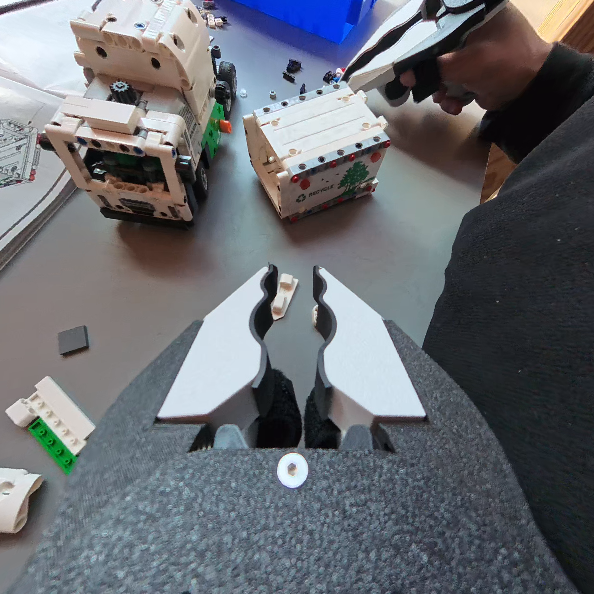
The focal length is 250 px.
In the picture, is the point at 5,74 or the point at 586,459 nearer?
the point at 586,459

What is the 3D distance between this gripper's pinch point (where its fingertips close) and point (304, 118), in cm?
13.5

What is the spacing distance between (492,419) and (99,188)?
28.5cm

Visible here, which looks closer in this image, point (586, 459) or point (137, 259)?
point (586, 459)

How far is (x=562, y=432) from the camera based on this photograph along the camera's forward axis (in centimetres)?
10.8

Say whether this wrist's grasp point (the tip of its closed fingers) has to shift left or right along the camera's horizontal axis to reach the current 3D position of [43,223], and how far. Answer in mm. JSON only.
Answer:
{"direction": "left", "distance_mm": 204}

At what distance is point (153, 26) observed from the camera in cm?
15.1

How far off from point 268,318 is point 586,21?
833 mm

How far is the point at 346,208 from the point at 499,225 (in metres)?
0.123

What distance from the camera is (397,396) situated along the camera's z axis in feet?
0.224

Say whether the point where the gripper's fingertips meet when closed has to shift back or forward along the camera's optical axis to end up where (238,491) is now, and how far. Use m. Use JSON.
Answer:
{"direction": "back", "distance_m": 0.106}

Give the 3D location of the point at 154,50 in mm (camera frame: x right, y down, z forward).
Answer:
(-86, -149, 151)

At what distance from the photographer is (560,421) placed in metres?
0.110

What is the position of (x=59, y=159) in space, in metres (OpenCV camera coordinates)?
(-0.202, -0.117, 0.212)

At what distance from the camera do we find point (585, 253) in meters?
0.123

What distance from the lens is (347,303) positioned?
0.106m

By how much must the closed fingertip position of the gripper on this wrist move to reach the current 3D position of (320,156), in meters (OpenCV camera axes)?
(0.018, -0.090, 0.032)

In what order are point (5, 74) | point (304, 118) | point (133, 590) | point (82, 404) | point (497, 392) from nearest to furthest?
point (133, 590)
point (497, 392)
point (82, 404)
point (304, 118)
point (5, 74)

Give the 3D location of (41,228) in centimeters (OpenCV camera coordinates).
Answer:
(-20.4, -5.5, 19.9)

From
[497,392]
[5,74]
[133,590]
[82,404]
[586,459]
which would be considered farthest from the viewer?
[5,74]

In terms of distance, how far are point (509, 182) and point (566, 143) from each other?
0.129ft

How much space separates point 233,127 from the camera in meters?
0.267

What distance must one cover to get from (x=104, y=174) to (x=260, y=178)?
118mm

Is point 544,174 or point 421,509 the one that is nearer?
point 421,509

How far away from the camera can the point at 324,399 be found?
0.075m

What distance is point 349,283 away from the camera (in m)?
0.215

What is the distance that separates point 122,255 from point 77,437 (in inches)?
5.04
